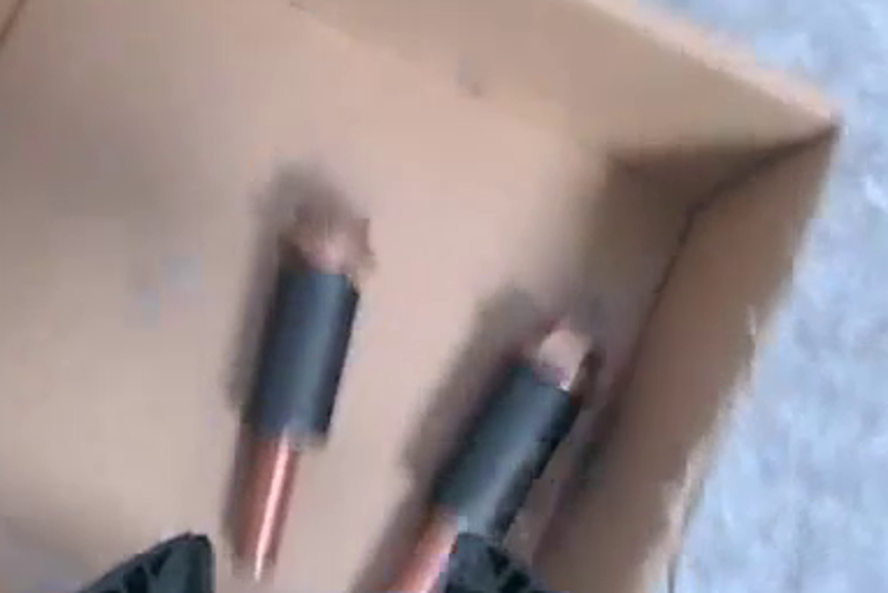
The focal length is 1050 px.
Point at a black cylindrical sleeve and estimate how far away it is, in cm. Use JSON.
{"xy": [310, 319], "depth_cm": 20.9}
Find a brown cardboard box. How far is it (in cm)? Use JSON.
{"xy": [145, 19], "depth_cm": 22.3}
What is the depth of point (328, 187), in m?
0.223
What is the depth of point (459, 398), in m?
0.221
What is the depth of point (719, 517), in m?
0.223
